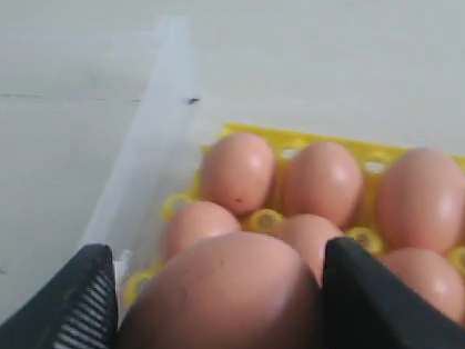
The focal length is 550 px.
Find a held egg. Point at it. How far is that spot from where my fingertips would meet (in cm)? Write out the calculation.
Where the fingertips would meet: at (216, 283), depth ≈ 12.0 cm
Held egg: at (223, 340), depth ≈ 9.6 cm
Ahead = object depth - fingertip depth = 9.6 - 12.0 = -2.4 cm
Right of the fingertips ≈ 0.1 cm
Down from the fingertips ≈ 0.3 cm
Straight-line distance = sqrt(ahead^2 + right^2 + down^2) = sqrt((-2.4)^2 + 0.1^2 + 0.3^2) = 2.4 cm
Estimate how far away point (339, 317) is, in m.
0.105
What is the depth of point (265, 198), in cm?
28.5
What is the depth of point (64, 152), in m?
0.386
